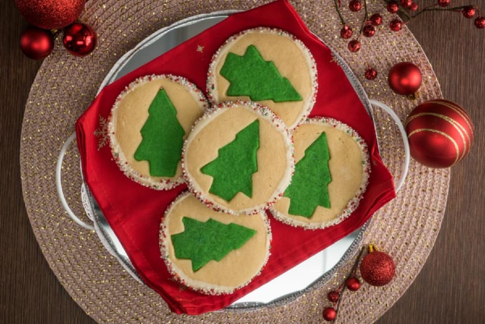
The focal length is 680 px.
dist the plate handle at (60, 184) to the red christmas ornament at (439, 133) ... 30.8 cm
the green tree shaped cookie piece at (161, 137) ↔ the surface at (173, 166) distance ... 2.6 cm
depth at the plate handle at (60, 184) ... 55.8 cm
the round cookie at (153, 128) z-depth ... 54.9 cm
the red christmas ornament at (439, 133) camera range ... 54.1 cm
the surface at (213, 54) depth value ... 56.3 cm
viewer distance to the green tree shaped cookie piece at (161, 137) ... 55.1 cm
